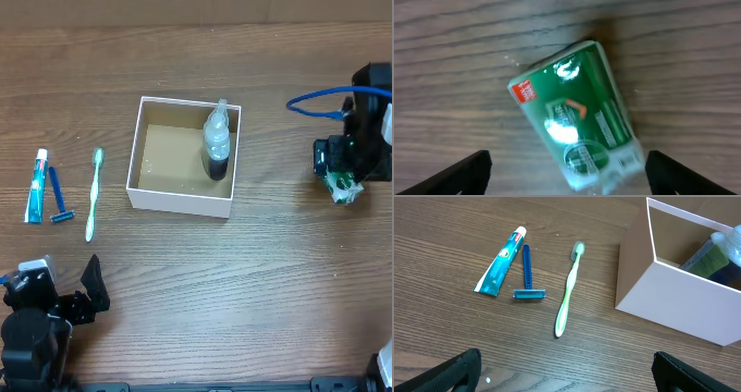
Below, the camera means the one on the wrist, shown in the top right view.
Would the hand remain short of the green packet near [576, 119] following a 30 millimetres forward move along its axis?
No
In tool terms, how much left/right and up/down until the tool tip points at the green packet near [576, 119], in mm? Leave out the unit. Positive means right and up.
[6, 20]
